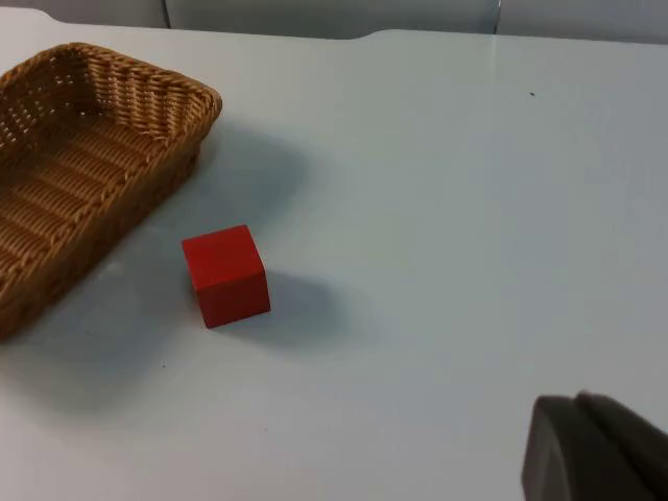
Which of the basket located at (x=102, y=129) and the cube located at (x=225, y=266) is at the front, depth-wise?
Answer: cube
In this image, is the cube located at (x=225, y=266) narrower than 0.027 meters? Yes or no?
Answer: no
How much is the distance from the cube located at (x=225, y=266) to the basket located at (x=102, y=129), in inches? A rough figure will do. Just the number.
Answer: 10
